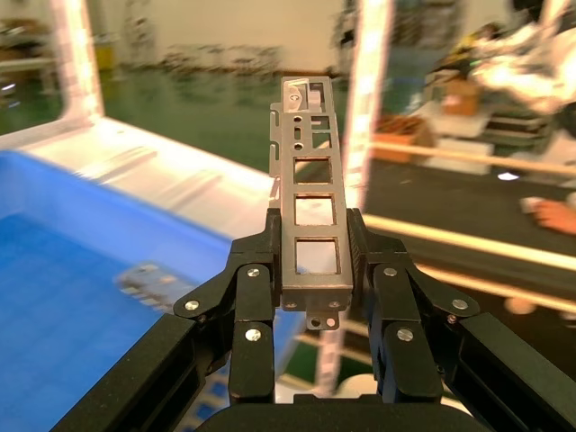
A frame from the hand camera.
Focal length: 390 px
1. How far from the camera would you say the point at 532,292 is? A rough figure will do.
0.86 m
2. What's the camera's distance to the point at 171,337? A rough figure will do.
0.09 m
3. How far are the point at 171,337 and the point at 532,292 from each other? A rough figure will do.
0.97 m
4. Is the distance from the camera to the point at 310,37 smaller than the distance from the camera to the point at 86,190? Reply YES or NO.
NO
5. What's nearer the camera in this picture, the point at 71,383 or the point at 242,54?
the point at 71,383
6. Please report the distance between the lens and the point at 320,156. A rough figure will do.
0.17 m
